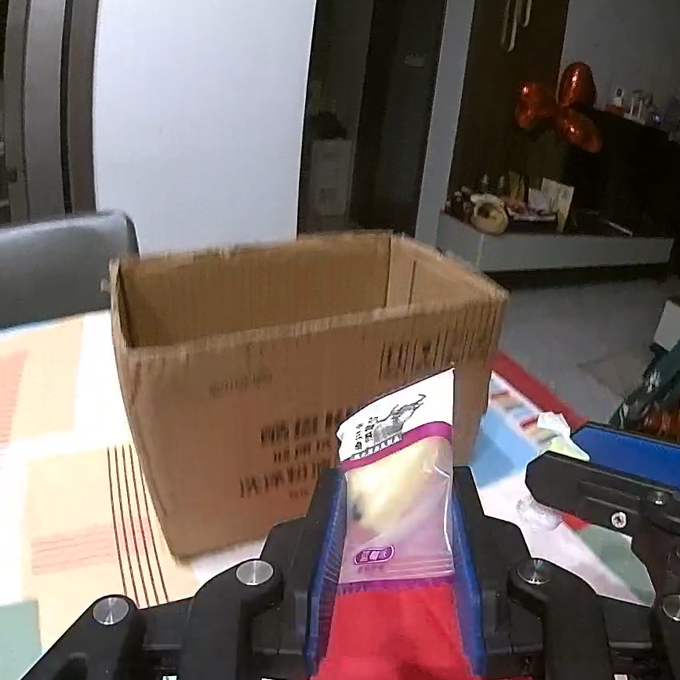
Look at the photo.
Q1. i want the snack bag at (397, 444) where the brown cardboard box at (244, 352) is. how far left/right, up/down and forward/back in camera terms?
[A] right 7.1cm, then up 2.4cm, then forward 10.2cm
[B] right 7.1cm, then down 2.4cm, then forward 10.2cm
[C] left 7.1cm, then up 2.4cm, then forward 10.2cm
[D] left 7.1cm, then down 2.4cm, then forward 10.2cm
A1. C

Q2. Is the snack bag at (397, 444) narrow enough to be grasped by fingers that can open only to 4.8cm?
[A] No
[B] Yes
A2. B

